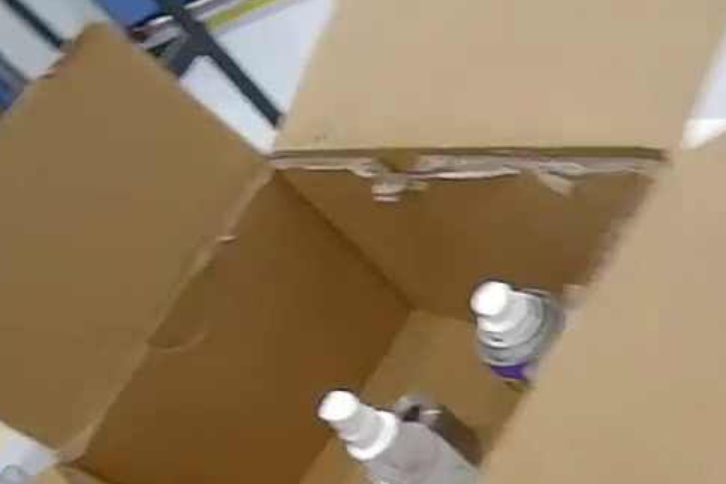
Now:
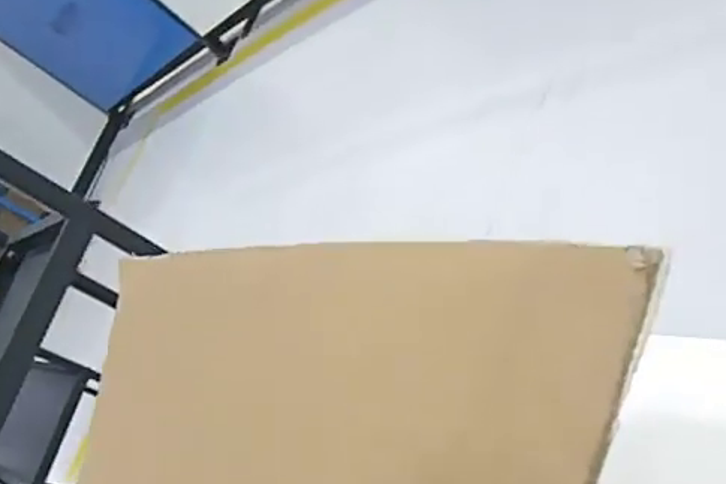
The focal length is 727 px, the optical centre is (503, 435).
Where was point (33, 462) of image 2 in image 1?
hidden
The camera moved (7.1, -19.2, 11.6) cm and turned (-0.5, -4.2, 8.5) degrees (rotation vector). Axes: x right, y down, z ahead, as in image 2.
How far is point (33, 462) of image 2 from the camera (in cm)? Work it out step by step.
Same point in image 1: hidden, so can't triangulate
Depth: about 131.8 cm
